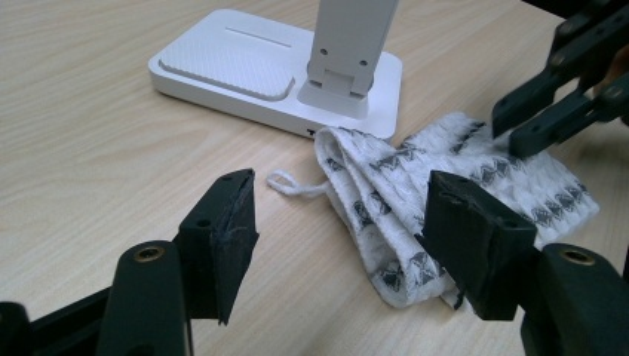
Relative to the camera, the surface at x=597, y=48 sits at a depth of 0.172 m.
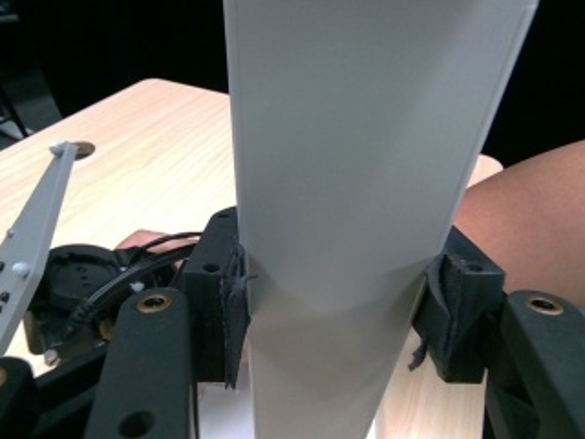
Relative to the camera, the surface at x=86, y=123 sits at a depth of 0.570 m.
